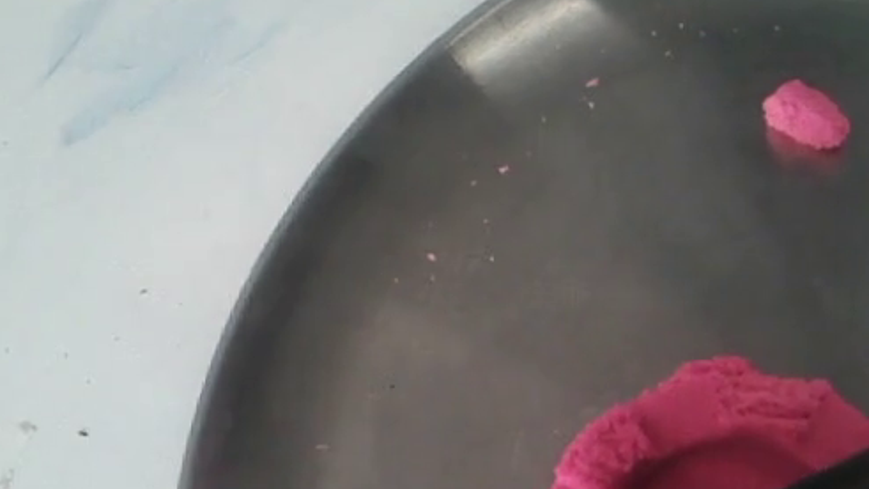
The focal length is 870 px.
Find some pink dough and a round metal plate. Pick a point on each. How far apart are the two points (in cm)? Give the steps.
Pink dough: pixel (802, 112), depth ≈ 17.2 cm
Round metal plate: pixel (561, 215), depth ≈ 18.8 cm
Difference across the image ≈ 4.9 cm
Depth difference = 18.8 − 17.2 = 1.6 cm
Total distance = √(difference across the image² + depth difference²) = √(4.9² + 1.6²) = 5.2 cm
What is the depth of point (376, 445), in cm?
18.9
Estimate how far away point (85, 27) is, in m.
0.28
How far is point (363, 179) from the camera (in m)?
0.20
